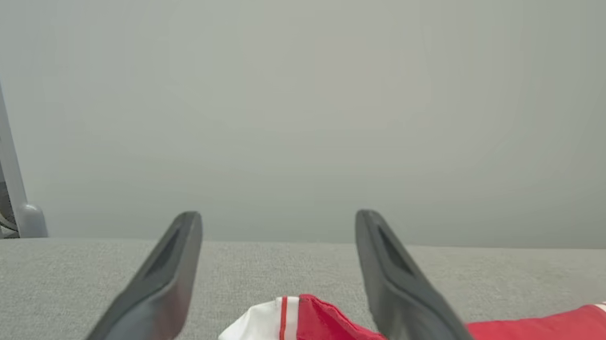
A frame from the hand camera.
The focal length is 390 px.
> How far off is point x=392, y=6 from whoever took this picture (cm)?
53.3cm from the camera.
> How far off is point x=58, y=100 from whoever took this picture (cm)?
54.1cm from the camera.
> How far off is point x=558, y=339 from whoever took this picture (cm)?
30.7cm from the camera.
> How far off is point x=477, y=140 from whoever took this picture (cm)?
63.0cm from the camera.
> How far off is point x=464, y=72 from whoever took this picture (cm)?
58.0cm from the camera.
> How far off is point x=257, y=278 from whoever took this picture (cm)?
36.0cm from the camera.
